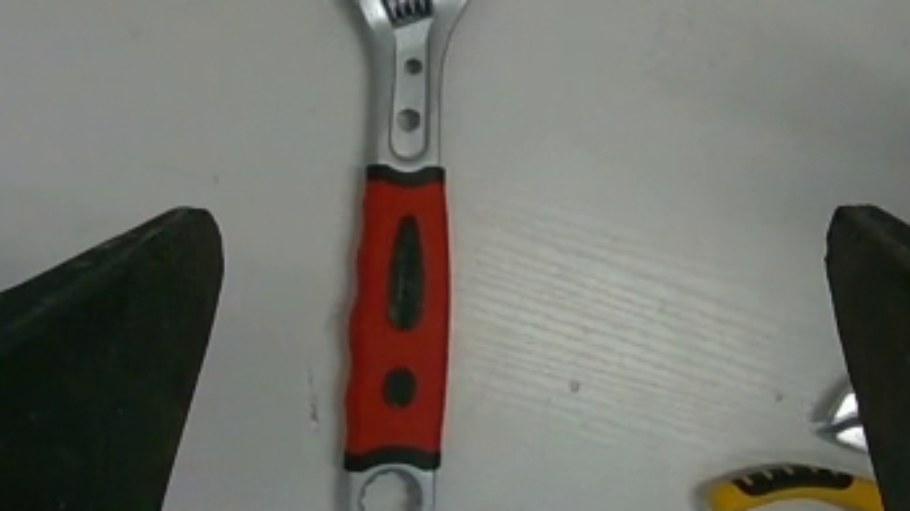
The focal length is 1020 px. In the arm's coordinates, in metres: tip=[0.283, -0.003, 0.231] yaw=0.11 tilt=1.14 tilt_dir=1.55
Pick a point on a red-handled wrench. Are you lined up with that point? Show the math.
Red-handled wrench: at (402, 290)
Going straight down, the gripper lands at: (374, 303)
Offset right in the image ~ 0.009 m
Offset up in the image ~ 0.004 m
Image right, in the arm's axes = (cos(yaw), sin(yaw)) = (cos(0.11), sin(0.11)) = (0.994, 0.110)
Image up, in the arm's axes = (-sin(yaw), cos(yaw)) = (-0.110, 0.994)
Move = offset right * image right + offset up * image up = 0.009 * (0.994, 0.110) + 0.004 * (-0.110, 0.994) = (0.009, 0.005) m
Goal = tip + move = (0.283, -0.003) + (0.009, 0.005) = (0.292, 0.002) m
Distance to move = sqrt(0.009**2 + 0.005**2) = 0.010 m
Lined up (within 0.02 m)? 0.010 < 0.02, so yes
